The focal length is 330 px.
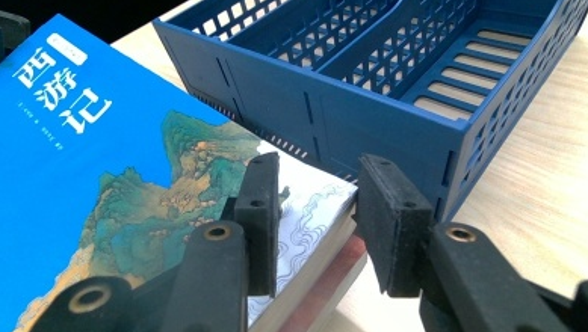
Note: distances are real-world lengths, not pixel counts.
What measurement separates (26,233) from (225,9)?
0.810ft

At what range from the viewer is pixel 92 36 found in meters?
0.193

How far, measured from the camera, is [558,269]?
17.8 cm

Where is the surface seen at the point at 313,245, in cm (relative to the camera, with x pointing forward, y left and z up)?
(8.8, -0.5, -2.1)

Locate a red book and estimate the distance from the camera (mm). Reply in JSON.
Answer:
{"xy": [333, 281], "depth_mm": 128}

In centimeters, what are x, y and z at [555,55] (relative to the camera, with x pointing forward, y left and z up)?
(24.3, -19.4, 8.2)

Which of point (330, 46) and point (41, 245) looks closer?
point (41, 245)

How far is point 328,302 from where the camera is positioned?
0.125 m

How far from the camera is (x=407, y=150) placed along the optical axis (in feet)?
0.517

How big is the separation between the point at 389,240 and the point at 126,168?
12.4 cm

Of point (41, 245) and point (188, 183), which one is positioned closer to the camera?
point (188, 183)

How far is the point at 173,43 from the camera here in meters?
0.262

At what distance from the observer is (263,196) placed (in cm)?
7.0

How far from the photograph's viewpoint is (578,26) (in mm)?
274

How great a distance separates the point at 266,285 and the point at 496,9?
36.6 centimetres

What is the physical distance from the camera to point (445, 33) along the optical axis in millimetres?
291

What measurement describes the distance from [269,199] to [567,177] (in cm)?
22.9

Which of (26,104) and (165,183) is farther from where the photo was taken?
(26,104)
